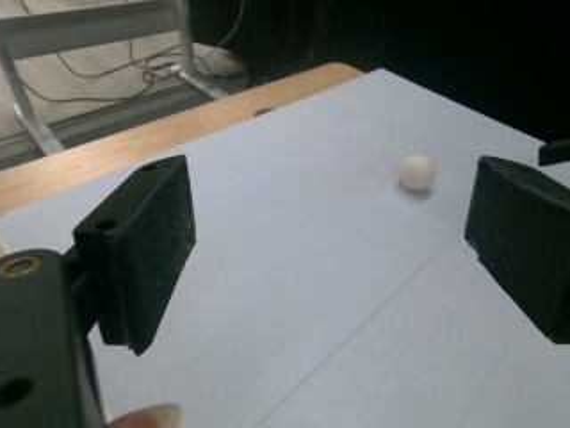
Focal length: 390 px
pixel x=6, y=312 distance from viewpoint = 61 mm.
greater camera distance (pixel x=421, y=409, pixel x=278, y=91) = Pixel x=278, y=91.
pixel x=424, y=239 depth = 378 mm.
